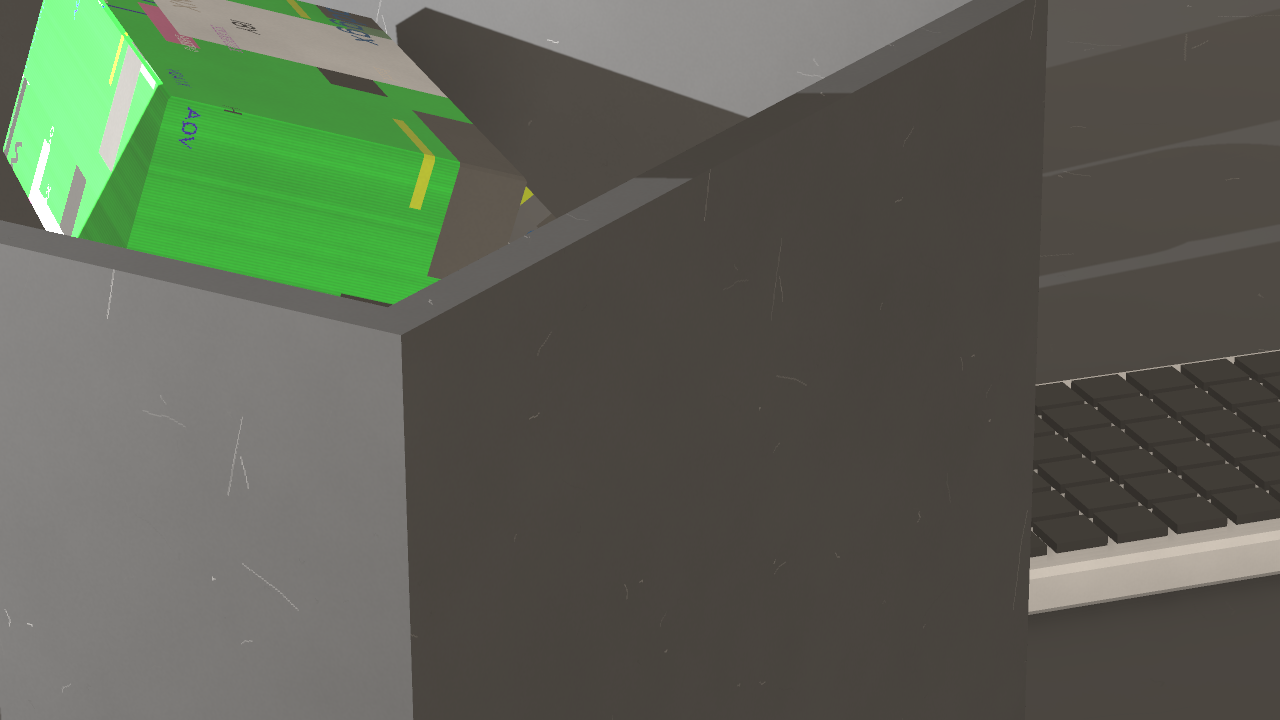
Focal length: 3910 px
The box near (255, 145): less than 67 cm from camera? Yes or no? No
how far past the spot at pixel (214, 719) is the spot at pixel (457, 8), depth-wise 22.9 cm
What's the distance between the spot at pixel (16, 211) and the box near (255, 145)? 26.6 cm
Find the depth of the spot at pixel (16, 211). 109.6 cm
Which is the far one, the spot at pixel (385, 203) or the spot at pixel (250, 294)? The spot at pixel (385, 203)
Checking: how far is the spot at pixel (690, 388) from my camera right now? 79.9 cm
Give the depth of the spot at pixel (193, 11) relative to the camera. 93.6 cm
